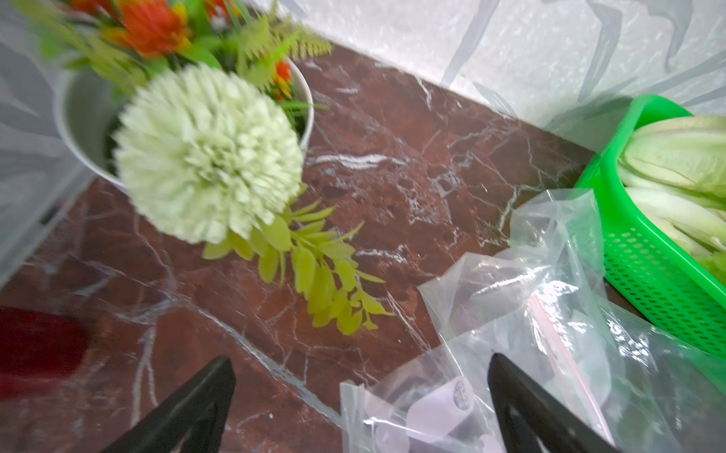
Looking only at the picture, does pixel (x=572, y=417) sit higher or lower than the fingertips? Lower
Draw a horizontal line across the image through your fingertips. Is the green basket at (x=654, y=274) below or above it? Above
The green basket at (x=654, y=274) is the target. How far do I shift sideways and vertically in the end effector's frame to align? 30.7 centimetres right, then 7.6 centimetres down
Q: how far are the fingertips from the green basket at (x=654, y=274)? Roughly 35.1 centimetres
